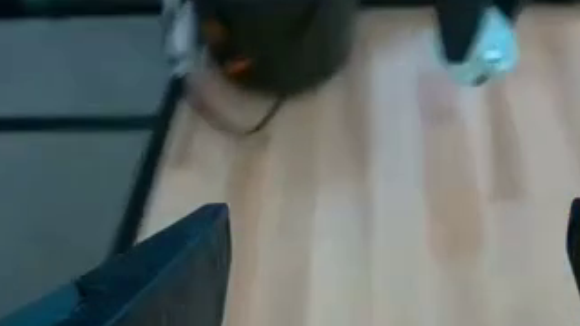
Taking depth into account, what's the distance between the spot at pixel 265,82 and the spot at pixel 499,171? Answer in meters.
0.226 m
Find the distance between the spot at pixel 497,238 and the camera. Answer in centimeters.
44.8 cm
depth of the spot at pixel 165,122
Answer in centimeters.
57.9 cm
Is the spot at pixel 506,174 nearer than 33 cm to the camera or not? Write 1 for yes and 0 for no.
0
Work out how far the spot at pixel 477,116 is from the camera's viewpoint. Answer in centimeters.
53.3 cm
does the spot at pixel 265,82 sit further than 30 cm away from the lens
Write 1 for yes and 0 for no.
1
